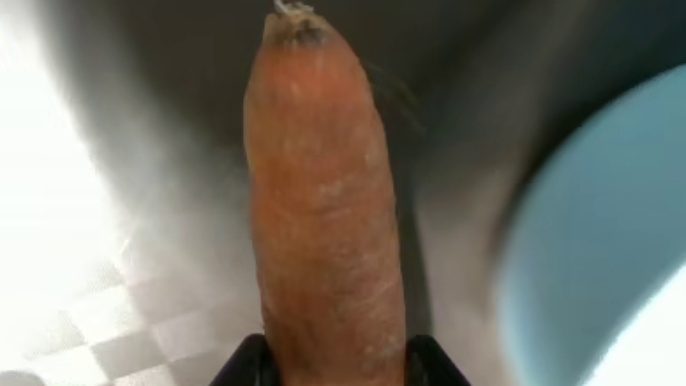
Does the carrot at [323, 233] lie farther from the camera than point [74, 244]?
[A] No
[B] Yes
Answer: [A] No
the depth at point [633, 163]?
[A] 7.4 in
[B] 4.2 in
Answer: [B] 4.2 in
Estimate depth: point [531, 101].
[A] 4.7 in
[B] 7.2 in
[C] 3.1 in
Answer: [A] 4.7 in
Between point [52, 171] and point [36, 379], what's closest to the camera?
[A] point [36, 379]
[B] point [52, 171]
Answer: [B] point [52, 171]
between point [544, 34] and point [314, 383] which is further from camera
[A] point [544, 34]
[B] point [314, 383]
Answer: [A] point [544, 34]
